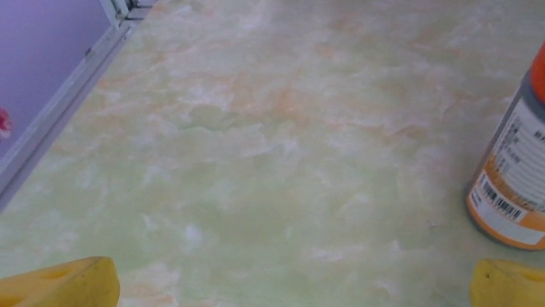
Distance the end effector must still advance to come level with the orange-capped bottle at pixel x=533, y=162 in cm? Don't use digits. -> six centimetres
